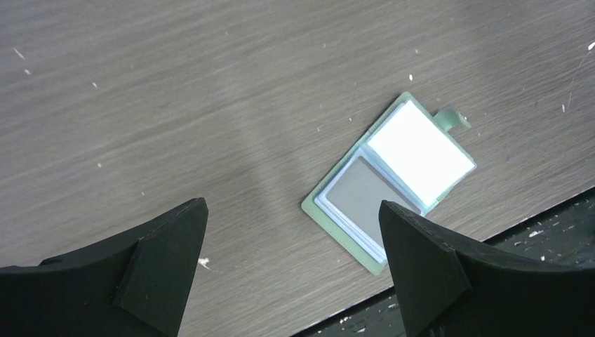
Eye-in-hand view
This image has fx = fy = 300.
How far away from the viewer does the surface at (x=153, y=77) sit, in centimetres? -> About 28.0 centimetres.
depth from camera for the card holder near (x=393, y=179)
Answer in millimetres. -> It's 299 millimetres away.
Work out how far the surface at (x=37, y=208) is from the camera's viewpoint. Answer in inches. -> Its depth is about 10.3 inches.
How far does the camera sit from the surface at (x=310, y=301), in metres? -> That's 0.292 metres.
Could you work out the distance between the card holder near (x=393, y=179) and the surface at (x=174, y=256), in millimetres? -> Looks like 236 millimetres.
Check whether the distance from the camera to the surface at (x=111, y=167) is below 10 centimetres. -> no
